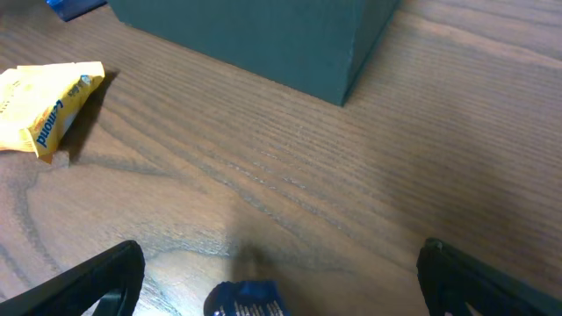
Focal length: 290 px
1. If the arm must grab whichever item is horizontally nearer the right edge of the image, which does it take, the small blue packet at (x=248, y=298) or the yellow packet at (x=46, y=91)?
the small blue packet
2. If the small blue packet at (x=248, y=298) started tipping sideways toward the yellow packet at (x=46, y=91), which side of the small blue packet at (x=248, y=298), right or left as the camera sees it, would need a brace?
left
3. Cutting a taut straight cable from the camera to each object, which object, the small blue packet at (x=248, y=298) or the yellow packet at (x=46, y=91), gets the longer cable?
the yellow packet
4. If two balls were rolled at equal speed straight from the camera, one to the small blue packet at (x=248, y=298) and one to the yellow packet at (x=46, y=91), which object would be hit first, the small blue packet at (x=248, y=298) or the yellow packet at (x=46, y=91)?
the small blue packet
